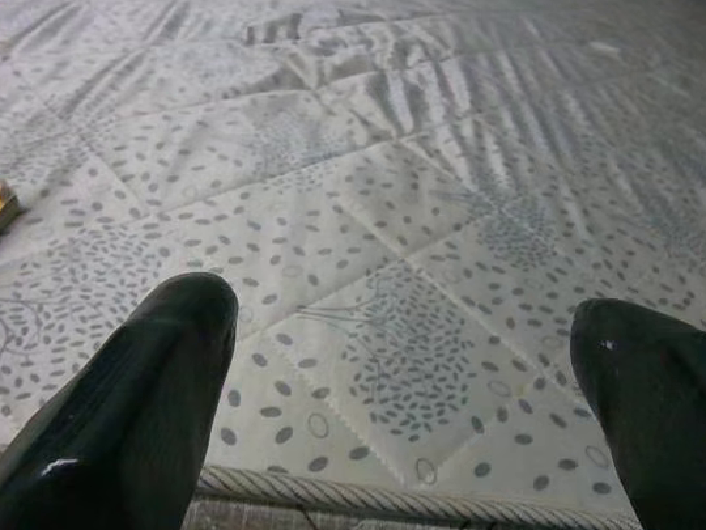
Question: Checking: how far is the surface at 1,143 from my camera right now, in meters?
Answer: 0.32 meters from the camera.

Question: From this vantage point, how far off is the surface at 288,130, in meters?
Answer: The depth is 0.39 meters.

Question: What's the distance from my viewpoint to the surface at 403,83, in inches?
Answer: Roughly 19 inches.

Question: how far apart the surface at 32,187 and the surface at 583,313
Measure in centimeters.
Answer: 30 centimeters or so.

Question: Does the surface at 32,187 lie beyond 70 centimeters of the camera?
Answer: No

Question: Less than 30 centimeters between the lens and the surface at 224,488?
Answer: Yes

